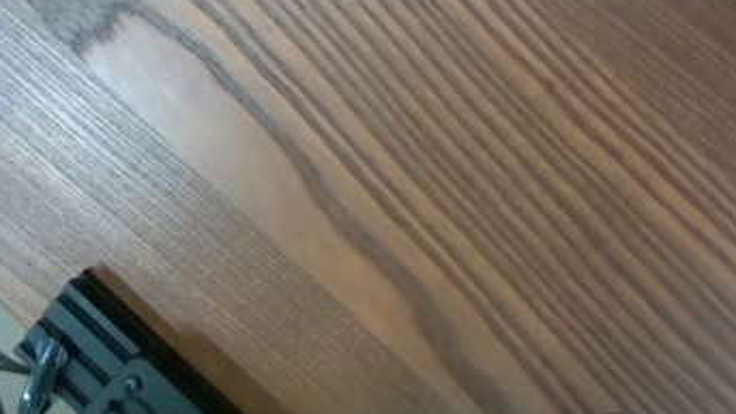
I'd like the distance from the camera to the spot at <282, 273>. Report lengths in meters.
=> 0.327
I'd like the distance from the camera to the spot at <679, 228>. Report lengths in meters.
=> 0.299
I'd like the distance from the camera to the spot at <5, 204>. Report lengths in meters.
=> 0.340
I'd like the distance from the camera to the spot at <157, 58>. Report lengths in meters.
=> 0.309
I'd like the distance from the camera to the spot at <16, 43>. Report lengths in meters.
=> 0.316
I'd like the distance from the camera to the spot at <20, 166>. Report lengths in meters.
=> 0.333
